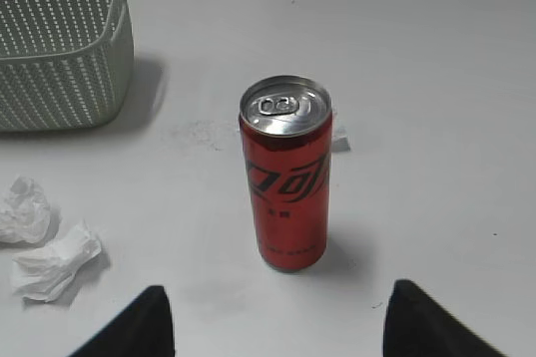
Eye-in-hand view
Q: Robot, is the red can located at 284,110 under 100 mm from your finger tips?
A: no
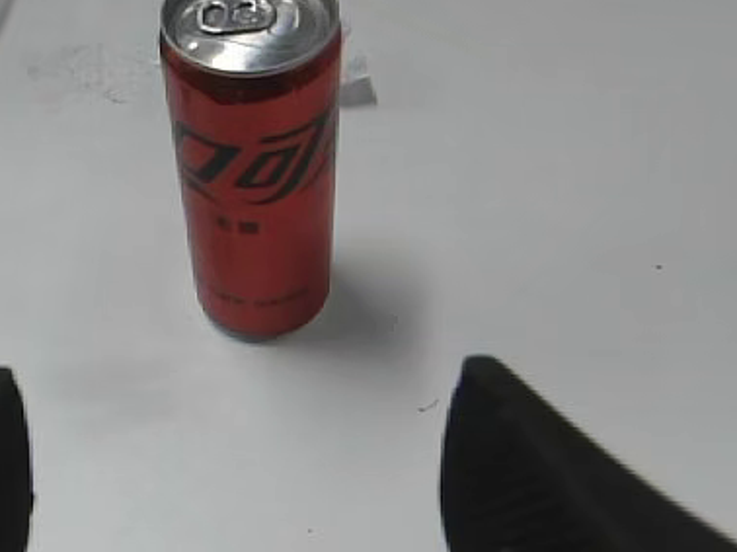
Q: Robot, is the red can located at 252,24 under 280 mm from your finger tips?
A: yes
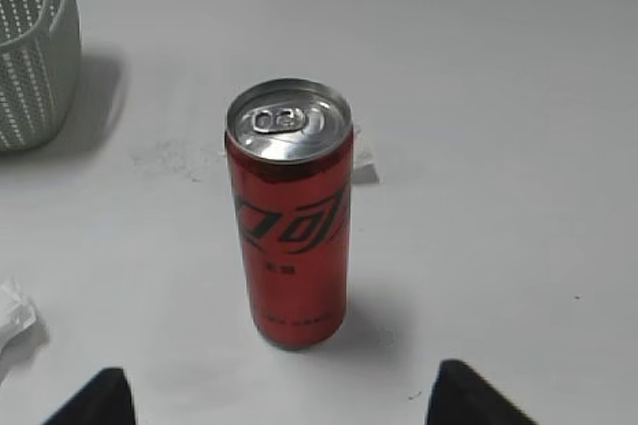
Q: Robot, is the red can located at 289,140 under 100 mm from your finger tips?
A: no
